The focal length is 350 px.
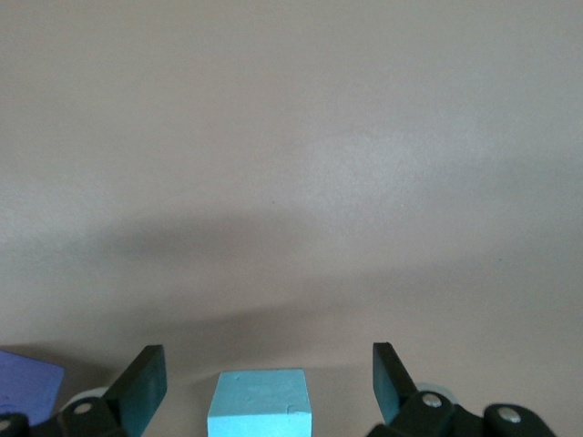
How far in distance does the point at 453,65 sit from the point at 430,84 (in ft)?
0.074

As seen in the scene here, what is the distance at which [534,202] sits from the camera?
0.880 ft

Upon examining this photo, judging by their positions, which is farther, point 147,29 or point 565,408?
point 565,408

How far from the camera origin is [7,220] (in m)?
0.251

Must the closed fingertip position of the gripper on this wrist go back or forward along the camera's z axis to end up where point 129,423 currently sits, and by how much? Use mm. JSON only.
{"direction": "back", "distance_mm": 48}

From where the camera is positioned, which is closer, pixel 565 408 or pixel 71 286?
pixel 71 286

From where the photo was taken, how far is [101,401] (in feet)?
0.352

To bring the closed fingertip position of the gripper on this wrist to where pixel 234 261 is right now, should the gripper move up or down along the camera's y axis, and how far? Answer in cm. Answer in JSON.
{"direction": "up", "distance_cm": 2.9}

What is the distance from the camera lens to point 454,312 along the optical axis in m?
0.269

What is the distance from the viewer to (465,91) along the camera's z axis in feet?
0.861

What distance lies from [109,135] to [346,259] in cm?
19.4

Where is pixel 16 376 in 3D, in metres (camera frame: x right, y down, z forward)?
(-0.186, 0.105, 0.235)

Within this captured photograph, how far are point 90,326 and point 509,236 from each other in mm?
322

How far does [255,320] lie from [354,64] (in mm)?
203

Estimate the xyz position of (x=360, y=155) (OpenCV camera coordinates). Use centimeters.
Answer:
(4.9, -4.8, 26.1)

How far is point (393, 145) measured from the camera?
0.262m

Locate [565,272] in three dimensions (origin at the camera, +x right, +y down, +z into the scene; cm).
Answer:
(21.1, 4.1, 27.2)

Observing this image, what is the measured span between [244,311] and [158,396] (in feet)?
0.400

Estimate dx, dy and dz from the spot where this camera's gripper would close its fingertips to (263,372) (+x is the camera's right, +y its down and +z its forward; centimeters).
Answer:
(-1.1, 5.4, 9.7)

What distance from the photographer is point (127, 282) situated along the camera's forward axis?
257 mm

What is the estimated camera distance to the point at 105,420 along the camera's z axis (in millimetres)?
97

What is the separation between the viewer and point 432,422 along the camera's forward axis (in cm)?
9.4

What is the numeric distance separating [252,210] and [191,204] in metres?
0.045

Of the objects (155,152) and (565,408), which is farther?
(565,408)

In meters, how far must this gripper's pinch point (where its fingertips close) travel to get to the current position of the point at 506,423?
0.098
